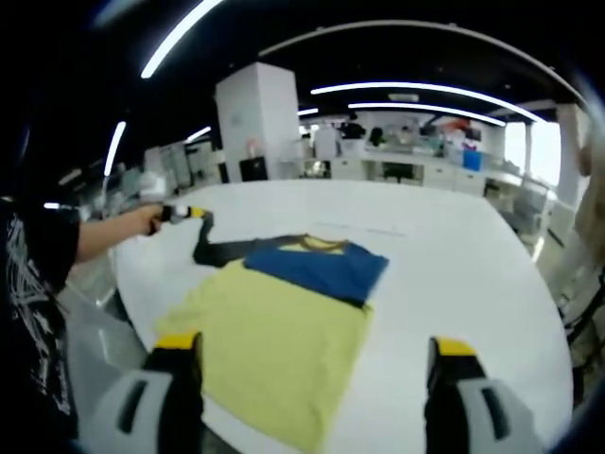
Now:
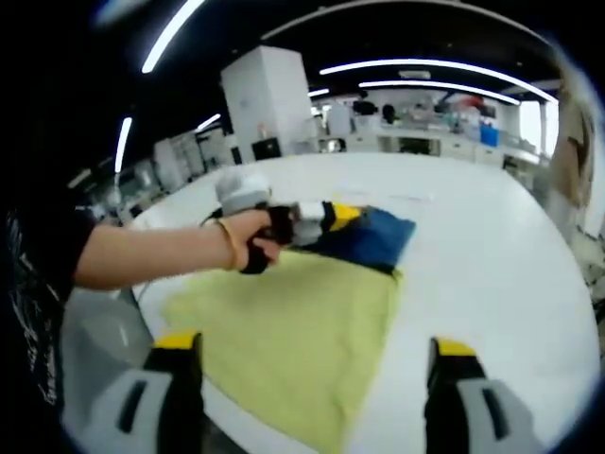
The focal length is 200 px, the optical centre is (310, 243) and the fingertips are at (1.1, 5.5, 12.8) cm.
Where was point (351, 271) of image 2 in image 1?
[325, 303]
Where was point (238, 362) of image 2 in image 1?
[226, 375]
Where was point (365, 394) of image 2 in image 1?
[338, 408]
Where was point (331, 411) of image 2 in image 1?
[310, 418]
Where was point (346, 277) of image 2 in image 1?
[321, 308]
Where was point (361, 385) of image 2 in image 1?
[334, 401]
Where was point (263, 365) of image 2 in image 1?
[248, 378]
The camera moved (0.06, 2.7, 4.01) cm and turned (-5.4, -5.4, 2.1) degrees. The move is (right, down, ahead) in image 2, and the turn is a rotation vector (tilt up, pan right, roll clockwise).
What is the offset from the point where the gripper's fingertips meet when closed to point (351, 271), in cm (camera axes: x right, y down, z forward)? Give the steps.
Match in image 1: (325, 303)
Lens distortion: too large to triangulate
Depth by eye ≈ 28.7 cm
Right of the camera = (x - centre x) * depth / focal length = (351 - 310) * 28.7 / 200 = 5.9 cm
Down from the camera = (y - centre y) * depth / focal length = (271 - 243) * 28.7 / 200 = 4.0 cm
Offset = (right, down, depth) - fingertips = (5.9, 4.0, 28.7) - (1.1, 5.5, 12.8) = (4.8, -1.5, 15.9) cm
Between the fingers? no
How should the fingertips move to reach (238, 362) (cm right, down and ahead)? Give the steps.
Match in image 1: (226, 375)
Lens distortion: too large to triangulate
Depth by eye ≈ 19.2 cm
Right of the camera ≈ -8.4 cm
Down from the camera ≈ 13.9 cm
Offset = (right, down, depth) - fingertips = (-8.4, 13.9, 19.2) - (1.1, 5.5, 12.8) = (-9.5, 8.4, 6.4) cm
Between the fingers? no
